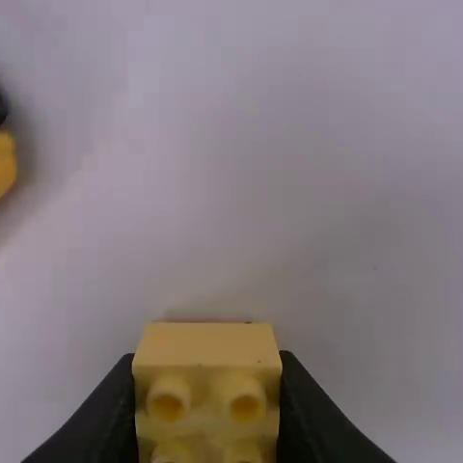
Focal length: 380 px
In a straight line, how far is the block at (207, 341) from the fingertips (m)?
About 0.016 m
